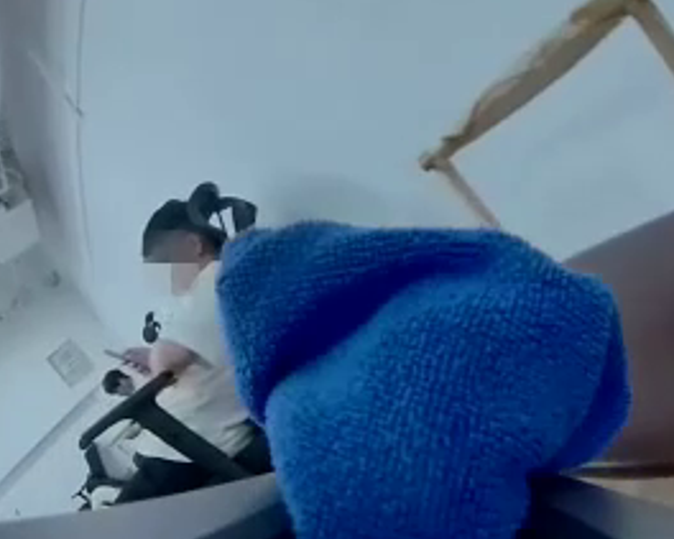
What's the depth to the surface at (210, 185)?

111.5 centimeters.

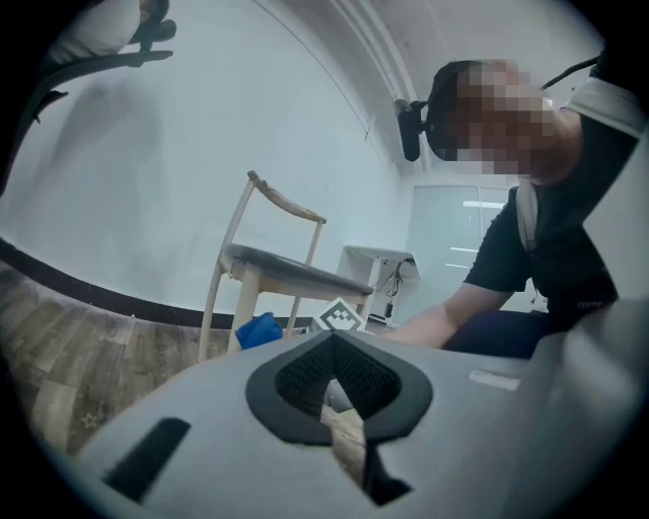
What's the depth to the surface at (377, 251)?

125.3 centimeters.

